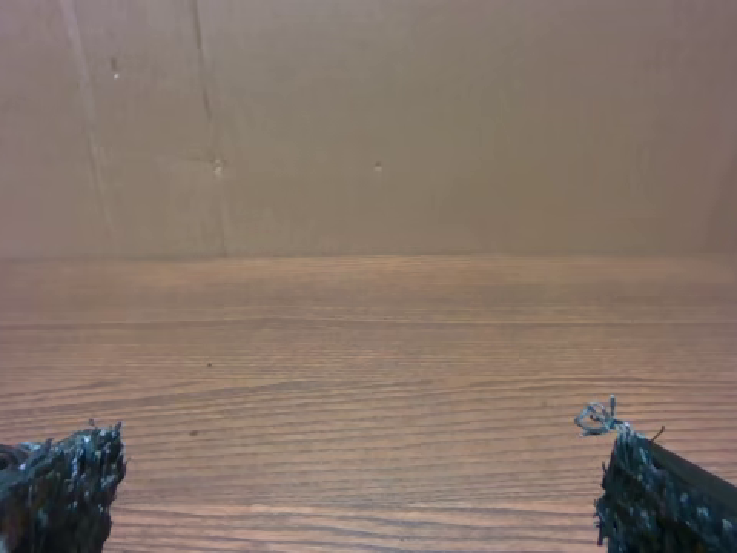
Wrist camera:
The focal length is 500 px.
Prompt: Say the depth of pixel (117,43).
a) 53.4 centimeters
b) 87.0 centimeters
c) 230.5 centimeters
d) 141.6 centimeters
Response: a) 53.4 centimeters

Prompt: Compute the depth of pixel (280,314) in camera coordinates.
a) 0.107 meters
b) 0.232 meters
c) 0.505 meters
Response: c) 0.505 meters

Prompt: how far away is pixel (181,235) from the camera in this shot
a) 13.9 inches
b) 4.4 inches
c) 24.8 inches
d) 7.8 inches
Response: c) 24.8 inches

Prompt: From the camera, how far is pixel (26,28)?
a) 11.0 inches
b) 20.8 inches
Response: b) 20.8 inches

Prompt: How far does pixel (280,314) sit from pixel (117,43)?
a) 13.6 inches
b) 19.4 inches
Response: a) 13.6 inches

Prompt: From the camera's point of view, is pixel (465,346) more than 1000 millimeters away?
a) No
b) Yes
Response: a) No

